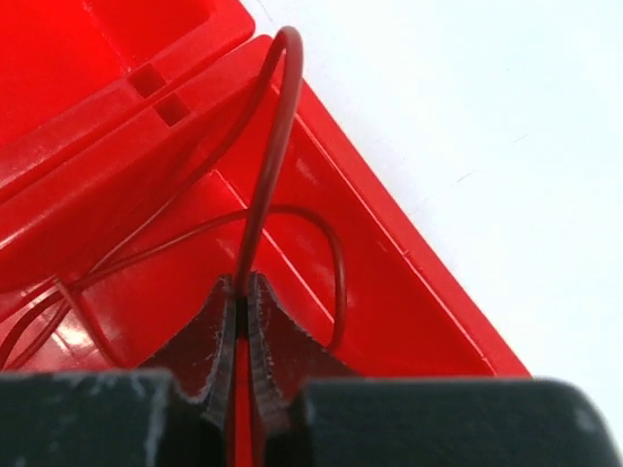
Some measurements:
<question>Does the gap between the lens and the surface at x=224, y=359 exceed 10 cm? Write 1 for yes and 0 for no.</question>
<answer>0</answer>
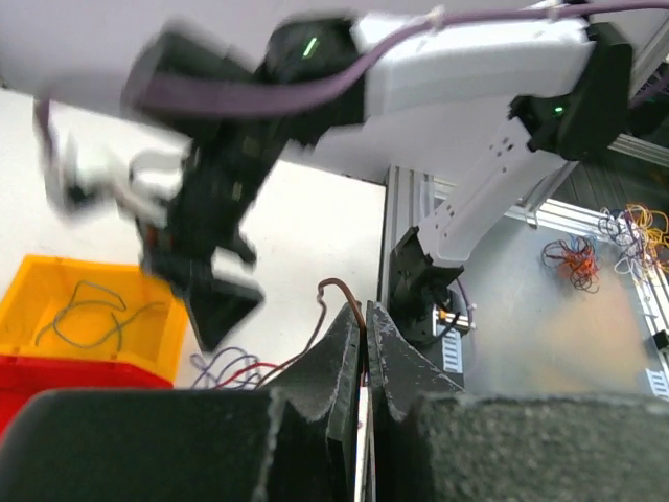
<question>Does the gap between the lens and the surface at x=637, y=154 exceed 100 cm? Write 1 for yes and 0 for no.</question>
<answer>1</answer>
